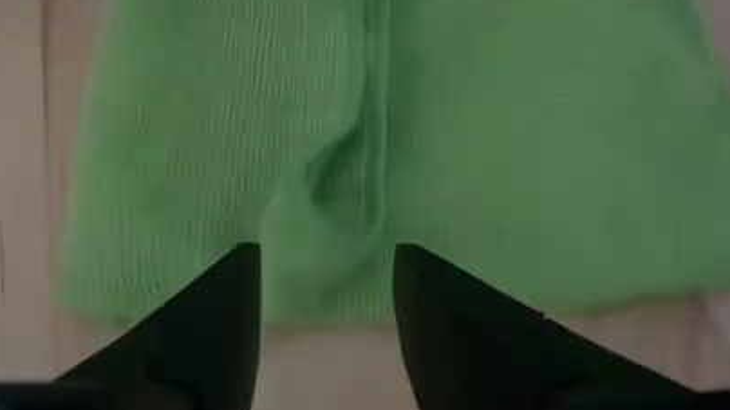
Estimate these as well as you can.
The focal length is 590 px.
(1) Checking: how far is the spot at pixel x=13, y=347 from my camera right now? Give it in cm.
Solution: Roughly 15.4 cm.
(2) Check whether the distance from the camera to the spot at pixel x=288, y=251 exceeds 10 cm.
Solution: Yes
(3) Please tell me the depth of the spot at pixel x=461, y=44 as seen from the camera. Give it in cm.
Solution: Around 20.4 cm.
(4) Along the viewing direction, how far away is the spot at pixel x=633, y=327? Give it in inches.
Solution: Somewhere near 6.8 in.
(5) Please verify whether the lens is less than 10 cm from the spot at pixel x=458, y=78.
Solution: No
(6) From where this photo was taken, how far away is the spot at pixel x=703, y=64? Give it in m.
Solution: I'd say 0.207 m.
